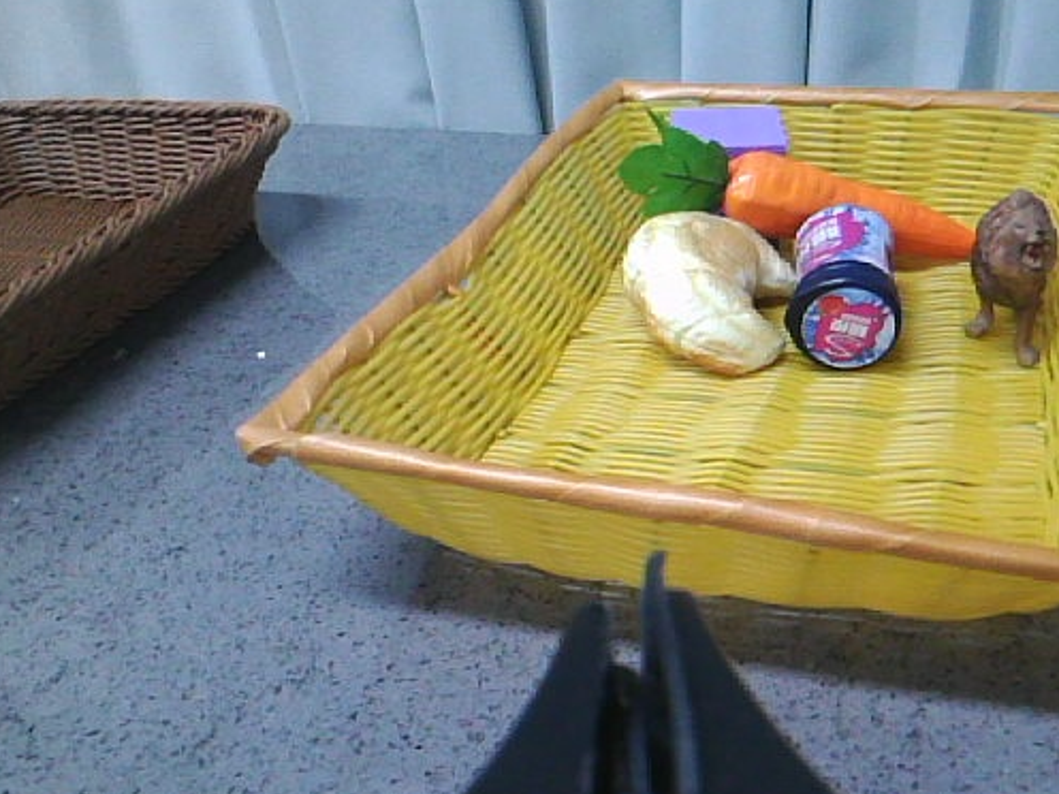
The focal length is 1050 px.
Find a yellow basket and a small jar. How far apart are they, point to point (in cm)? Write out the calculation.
Yellow basket: at (502, 410), depth ≈ 44.4 cm
Small jar: at (844, 319), depth ≈ 45.2 cm
Gap across the image ≈ 15.1 cm
Depth gap = 45.2 − 44.4 = 0.8 cm
Distance = √(gap across the image² + depth gap²) = √(15.1² + 0.8²) = 15.1 cm
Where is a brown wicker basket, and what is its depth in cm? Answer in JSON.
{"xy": [95, 203], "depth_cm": 67.8}
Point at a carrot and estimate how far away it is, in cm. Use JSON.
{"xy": [773, 193], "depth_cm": 51.3}
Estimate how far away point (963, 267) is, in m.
0.54
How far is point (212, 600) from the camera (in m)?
0.38
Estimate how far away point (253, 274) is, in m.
0.60
